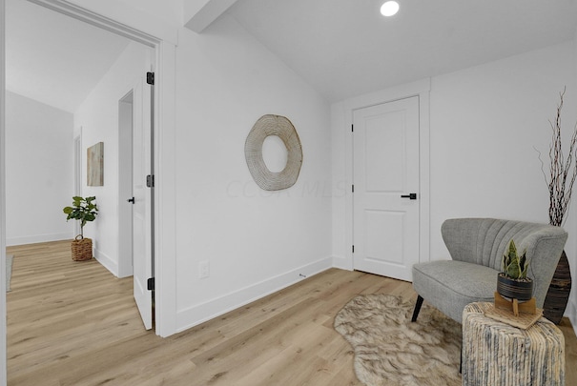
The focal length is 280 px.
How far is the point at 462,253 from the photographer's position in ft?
6.81

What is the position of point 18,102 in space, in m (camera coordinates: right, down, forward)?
(-4.88, -1.64, 4.95)

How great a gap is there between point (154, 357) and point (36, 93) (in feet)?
17.7

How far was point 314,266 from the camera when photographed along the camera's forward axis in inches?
124

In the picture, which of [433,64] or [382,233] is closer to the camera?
[433,64]

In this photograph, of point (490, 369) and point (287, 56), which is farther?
point (287, 56)

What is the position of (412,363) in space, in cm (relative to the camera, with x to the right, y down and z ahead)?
(67, 92, 153)

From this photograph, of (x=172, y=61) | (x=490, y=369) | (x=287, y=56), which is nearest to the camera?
(x=490, y=369)

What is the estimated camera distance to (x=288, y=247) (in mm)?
2837

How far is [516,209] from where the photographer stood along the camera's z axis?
2281mm

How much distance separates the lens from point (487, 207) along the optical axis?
2408mm

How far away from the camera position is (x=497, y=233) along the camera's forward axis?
6.36 feet

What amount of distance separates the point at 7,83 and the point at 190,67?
15.6ft

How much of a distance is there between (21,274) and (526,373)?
178 inches

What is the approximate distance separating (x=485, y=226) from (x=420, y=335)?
92cm

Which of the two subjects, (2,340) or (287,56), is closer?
(2,340)

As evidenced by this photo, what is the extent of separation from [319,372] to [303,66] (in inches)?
104

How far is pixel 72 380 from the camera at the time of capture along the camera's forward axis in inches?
55.7

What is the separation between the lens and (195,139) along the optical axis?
2001mm

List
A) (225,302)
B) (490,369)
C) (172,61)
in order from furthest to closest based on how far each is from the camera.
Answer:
(225,302) > (172,61) > (490,369)

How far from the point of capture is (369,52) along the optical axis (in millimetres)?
2540

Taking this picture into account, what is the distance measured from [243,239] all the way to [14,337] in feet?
5.30

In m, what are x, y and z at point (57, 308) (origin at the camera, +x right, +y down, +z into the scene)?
(-1.90, 0.95, 2.28)
